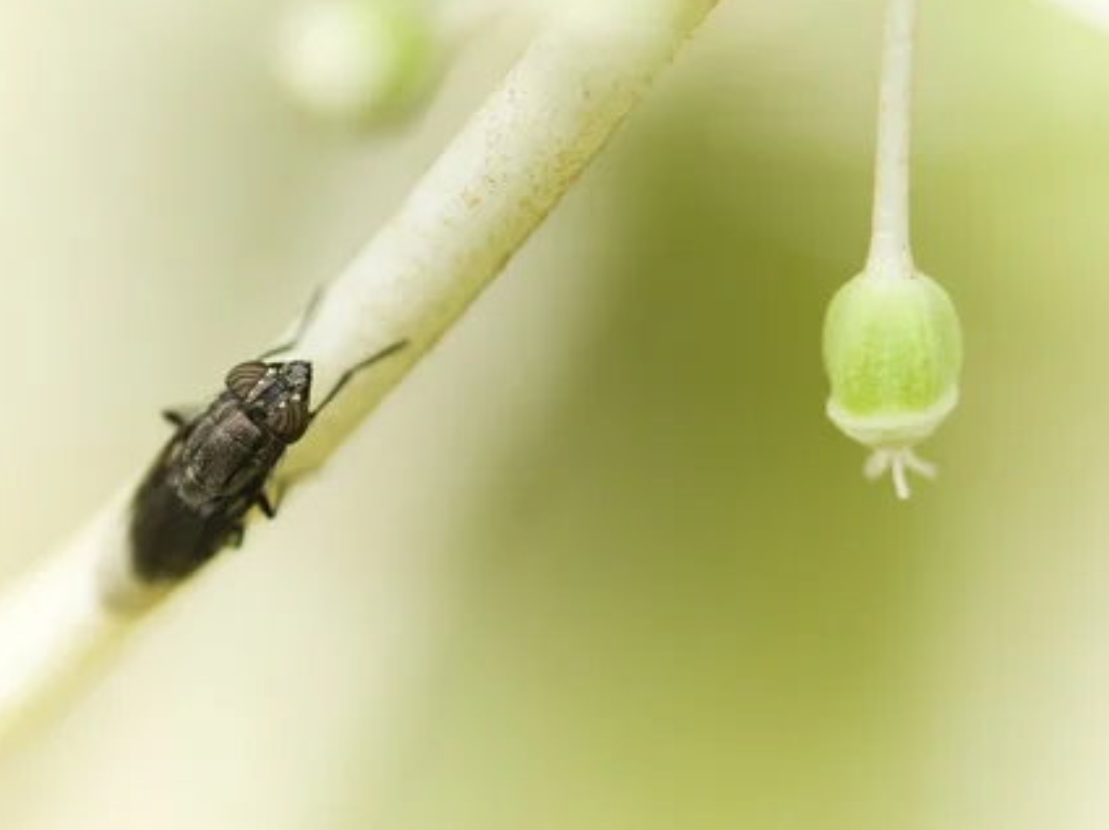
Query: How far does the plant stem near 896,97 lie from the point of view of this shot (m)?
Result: Around 0.075 meters
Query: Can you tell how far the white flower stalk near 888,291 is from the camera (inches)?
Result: Around 3.0 inches
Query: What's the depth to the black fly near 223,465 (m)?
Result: Around 0.100 meters
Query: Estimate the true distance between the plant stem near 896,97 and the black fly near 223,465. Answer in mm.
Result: Around 33 millimeters
